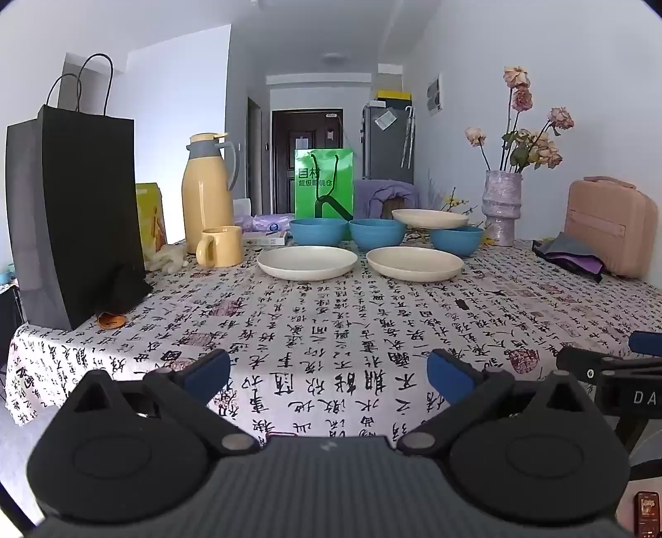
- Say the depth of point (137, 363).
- Estimated at 28.0 centimetres.
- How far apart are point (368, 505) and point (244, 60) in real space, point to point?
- Close to 398.6 centimetres.
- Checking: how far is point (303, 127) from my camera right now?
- About 468.5 centimetres from the camera.
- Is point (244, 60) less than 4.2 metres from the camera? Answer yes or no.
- Yes.
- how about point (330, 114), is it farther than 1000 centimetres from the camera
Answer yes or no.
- No.
